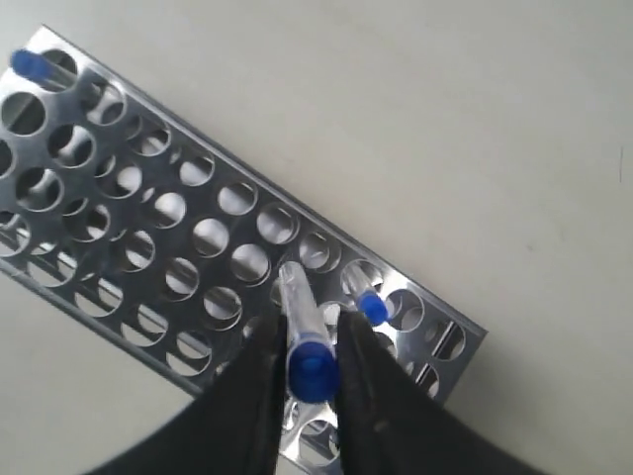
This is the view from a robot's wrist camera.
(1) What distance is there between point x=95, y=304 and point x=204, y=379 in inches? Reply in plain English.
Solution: ~2.5 in
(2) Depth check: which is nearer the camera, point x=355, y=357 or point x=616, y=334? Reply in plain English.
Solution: The nearer one is point x=355, y=357.
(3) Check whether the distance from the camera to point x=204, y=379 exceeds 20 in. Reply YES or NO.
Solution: NO
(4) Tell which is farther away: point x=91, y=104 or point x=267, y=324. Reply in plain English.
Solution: Point x=91, y=104 is further.
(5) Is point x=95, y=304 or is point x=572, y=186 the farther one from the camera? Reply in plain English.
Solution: The farther one is point x=572, y=186.
